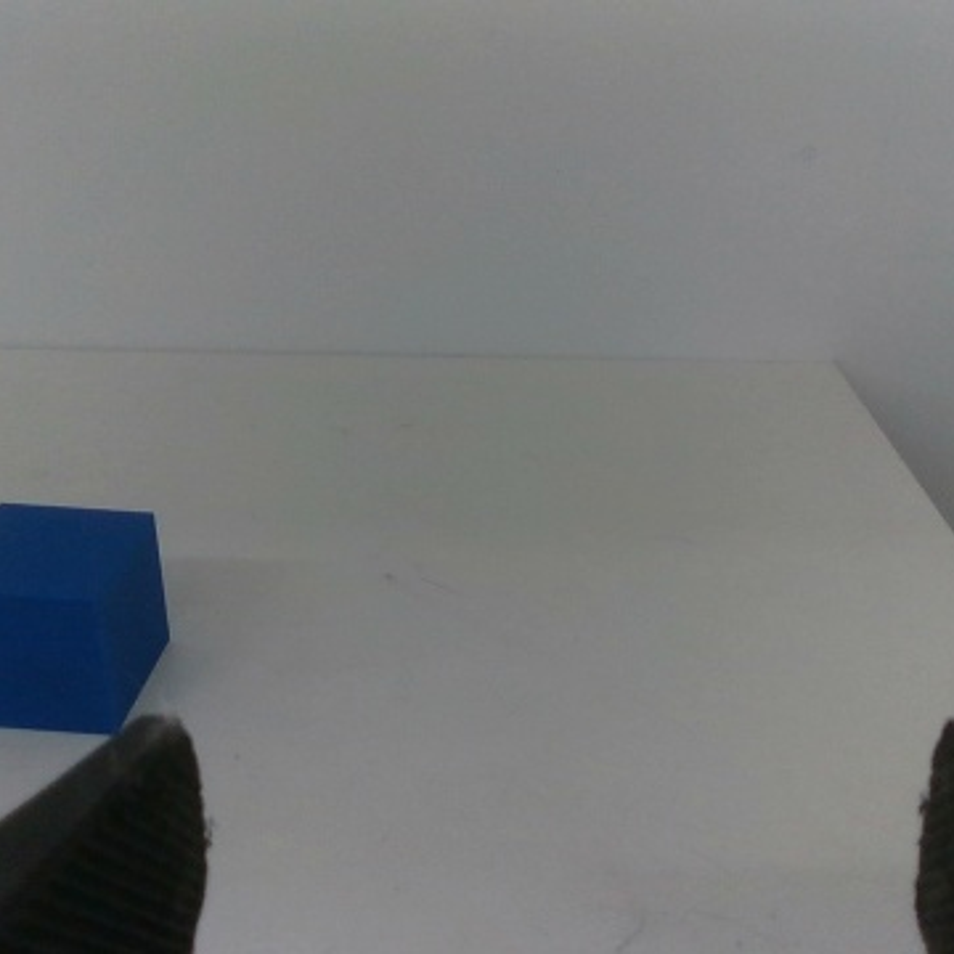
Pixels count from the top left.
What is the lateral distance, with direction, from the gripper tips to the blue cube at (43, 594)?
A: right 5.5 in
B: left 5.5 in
B: left 5.5 in
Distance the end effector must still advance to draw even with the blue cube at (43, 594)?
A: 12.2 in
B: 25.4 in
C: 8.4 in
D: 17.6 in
C: 8.4 in
